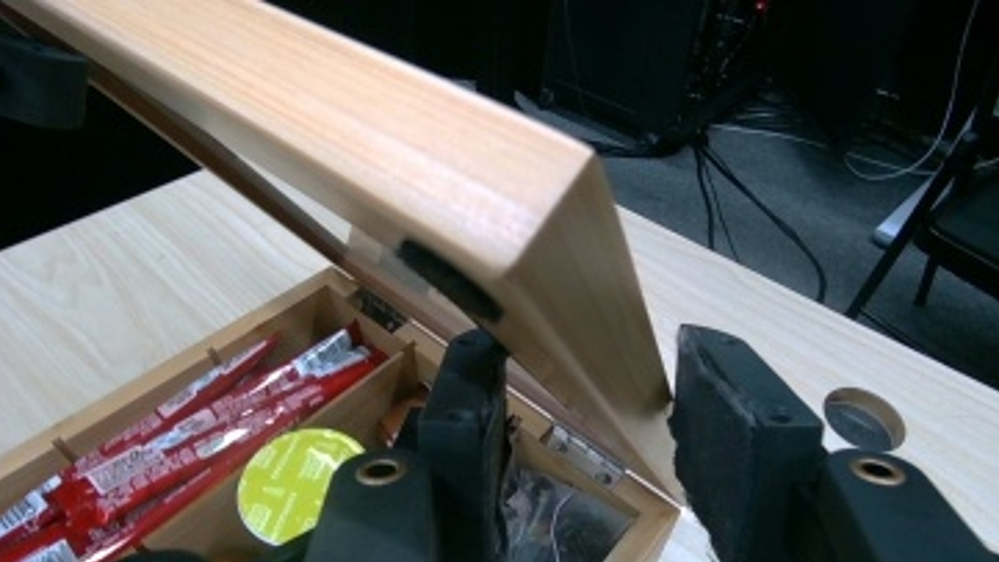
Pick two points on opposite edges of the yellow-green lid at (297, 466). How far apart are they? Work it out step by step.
True size ≈ 4.9 cm
Edge pixels: (254, 534), (322, 430)
Size in pixels = √((322 − 254)² + (534 − 430)²) = 124 px
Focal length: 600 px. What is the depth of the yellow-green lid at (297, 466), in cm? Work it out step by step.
Distance = focal length × true size / size in pixels = 600 × 4.9 / 124 = 23.7 cm
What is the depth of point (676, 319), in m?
0.43
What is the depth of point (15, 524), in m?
0.24
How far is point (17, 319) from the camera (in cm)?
39.7
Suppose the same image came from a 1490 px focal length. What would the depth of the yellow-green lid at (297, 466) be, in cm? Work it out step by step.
Distance = focal length × true size / size in pixels = 1490 × 4.9 / 124 = 58.9 cm
